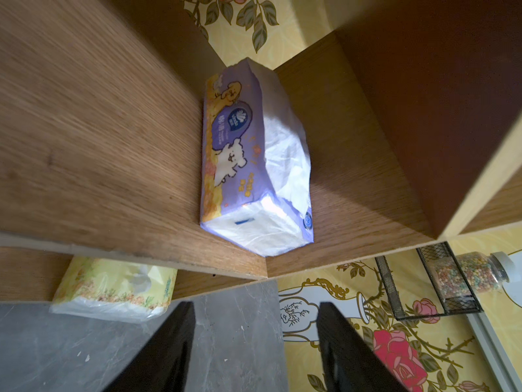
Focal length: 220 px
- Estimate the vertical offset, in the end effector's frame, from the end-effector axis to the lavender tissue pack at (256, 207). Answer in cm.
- You'd move 2.1 centimetres up.
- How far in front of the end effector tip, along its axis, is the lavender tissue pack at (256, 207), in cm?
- About 4.9 centimetres along the axis.
